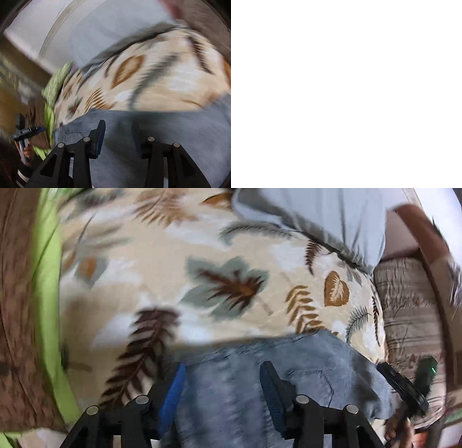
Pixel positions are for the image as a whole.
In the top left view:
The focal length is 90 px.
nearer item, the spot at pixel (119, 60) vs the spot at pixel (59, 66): The spot at pixel (119, 60)
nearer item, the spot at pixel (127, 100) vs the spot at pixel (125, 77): The spot at pixel (127, 100)
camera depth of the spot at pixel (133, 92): 26 cm
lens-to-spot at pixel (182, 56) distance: 20 cm
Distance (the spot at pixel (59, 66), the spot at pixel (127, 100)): 116 cm
